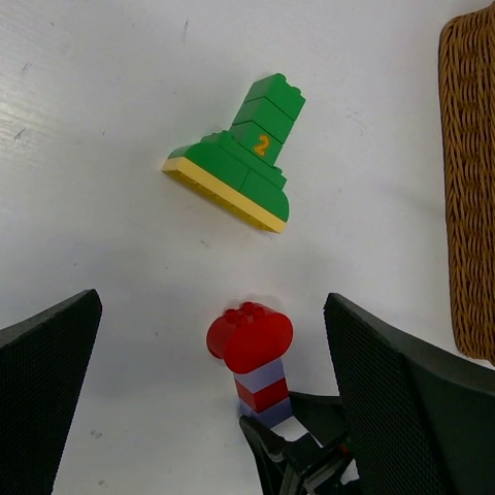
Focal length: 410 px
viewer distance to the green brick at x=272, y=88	28.2cm
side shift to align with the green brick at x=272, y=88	right: 3.6cm
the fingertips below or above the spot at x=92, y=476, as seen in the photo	above
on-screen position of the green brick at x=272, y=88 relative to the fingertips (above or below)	above
